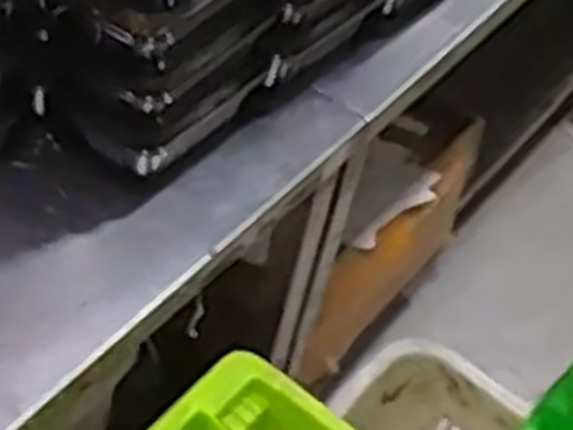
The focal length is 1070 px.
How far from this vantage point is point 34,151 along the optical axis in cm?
97.6

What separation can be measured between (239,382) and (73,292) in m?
0.161

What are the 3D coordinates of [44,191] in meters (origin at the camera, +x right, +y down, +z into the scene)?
(-0.213, -0.020, 0.928)

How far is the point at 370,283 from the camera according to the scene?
5.159 ft

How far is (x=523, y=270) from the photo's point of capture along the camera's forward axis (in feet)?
7.016

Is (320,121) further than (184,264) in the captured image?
Yes

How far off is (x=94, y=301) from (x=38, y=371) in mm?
79

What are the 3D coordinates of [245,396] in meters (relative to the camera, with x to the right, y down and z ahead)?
(-0.036, 0.153, 0.919)

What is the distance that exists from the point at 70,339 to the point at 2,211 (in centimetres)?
14.9

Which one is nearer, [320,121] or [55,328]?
[55,328]

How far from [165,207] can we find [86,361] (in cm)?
17.7

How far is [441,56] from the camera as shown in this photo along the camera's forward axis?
1153 mm

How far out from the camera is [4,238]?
0.891m

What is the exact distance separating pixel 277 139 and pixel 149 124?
6.50 inches

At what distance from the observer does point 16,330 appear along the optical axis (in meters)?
0.834

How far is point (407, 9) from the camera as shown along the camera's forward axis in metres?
1.185

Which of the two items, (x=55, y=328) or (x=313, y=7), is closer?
(x=55, y=328)

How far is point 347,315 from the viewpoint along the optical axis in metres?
1.543

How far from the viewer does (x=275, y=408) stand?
930 millimetres

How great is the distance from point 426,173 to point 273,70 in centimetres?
61.9

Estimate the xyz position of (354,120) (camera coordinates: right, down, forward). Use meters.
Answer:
(0.063, -0.092, 1.059)
